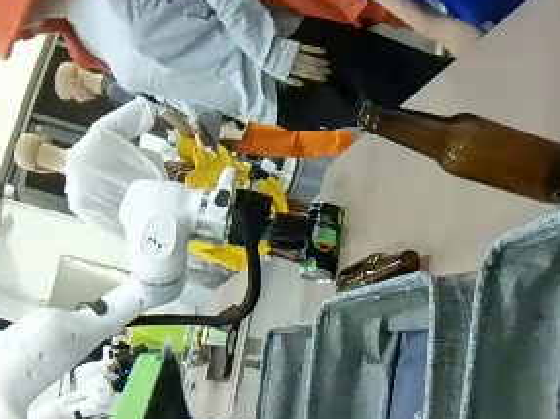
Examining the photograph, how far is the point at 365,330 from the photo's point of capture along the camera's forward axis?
32.84 inches

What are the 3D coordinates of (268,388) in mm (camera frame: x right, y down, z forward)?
(-22, 289, 1118)

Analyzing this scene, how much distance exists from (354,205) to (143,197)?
0.34 m

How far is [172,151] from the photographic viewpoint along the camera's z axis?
274.3cm

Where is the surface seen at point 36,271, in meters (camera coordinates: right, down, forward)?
(-2.136, 0.553, 5.940)

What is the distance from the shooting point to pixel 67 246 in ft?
19.98

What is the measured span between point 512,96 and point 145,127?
87.45 inches

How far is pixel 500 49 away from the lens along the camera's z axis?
758 millimetres

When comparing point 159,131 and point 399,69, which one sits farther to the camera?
point 159,131

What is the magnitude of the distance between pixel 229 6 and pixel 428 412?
1.01 metres

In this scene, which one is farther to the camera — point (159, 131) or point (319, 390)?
point (159, 131)

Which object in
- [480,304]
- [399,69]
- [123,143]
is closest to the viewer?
[480,304]

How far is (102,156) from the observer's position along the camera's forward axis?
8.792 feet

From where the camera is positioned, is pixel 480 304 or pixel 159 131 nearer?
pixel 480 304

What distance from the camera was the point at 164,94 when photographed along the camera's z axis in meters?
1.59

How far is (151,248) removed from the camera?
1.08 meters

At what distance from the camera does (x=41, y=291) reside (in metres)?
5.88

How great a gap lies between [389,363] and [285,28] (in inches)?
33.31

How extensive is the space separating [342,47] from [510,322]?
1.06 m

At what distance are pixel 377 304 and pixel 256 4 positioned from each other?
31.43 inches

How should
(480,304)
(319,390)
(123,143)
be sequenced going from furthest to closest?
1. (123,143)
2. (319,390)
3. (480,304)

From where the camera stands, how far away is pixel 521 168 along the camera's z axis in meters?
0.55

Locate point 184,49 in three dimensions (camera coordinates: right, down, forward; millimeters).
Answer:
(-203, -332, 1447)
